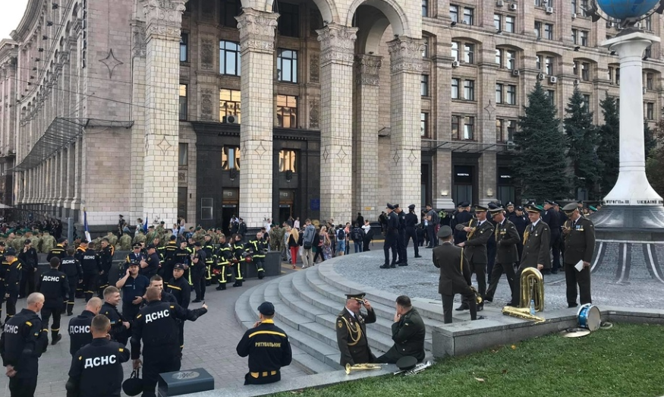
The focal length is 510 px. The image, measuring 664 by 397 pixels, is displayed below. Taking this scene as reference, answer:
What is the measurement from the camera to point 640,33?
50.9ft

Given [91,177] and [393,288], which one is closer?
[393,288]

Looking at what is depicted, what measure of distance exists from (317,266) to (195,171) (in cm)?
1679

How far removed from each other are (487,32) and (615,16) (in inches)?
1082

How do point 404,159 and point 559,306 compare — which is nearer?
point 559,306

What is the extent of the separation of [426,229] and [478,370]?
660 inches

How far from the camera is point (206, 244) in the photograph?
1728 cm

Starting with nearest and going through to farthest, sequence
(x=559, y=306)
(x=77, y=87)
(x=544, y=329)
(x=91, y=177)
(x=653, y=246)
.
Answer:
1. (x=544, y=329)
2. (x=559, y=306)
3. (x=653, y=246)
4. (x=91, y=177)
5. (x=77, y=87)

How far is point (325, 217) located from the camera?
3000cm

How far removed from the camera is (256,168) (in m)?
27.0

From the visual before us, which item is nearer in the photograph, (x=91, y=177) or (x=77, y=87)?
(x=91, y=177)

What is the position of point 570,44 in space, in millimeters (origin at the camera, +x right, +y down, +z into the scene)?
(21417, -13846, 45875)

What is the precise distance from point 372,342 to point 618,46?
1318 cm

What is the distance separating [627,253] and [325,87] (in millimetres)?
20341

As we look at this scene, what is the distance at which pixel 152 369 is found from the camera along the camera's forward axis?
6746 mm

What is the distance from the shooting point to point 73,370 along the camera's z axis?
544 cm

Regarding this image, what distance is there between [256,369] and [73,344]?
9.38 ft

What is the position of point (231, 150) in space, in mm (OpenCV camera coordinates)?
(-6507, -3106, 33156)

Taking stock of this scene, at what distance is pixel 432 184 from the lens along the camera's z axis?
134 ft

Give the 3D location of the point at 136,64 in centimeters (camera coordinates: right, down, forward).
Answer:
(-1073, -732, 2798)

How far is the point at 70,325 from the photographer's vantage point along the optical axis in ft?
23.2

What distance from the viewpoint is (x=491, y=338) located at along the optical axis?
24.9 feet

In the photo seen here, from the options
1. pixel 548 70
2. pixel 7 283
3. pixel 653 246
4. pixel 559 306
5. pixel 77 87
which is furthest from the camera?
pixel 548 70
